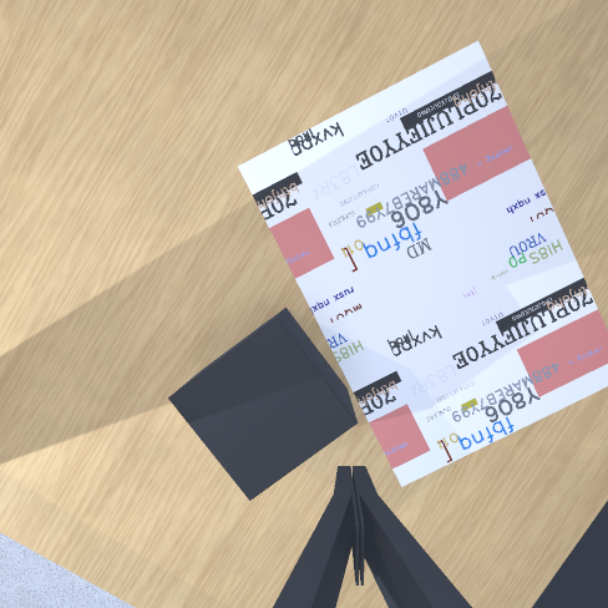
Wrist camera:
**Question:** Which is closer to the camera if you compare the box at (267, 404) and point (455, 263)? Answer in a sentence.
**Answer:** In this photo, of the box at (267, 404) and point (455, 263), the one closer to the camera is the box at (267, 404).

**Question:** Camera distance of point (209, 104)? Answer in a sentence.
**Answer:** Point (209, 104) sits 288 mm from the camera.

**Question:** Please compute the straight-line distance between point (209, 104) and the box at (267, 404). Answer in a sentence.
**Answer:** Measured in 3D, the distance from point (209, 104) to the box at (267, 404) is 232 mm.

**Question:** How far away from the viewer does point (198, 224) sit? Answer in a sentence.
**Answer:** Seen from the camera, point (198, 224) lies at a depth of 295 mm.

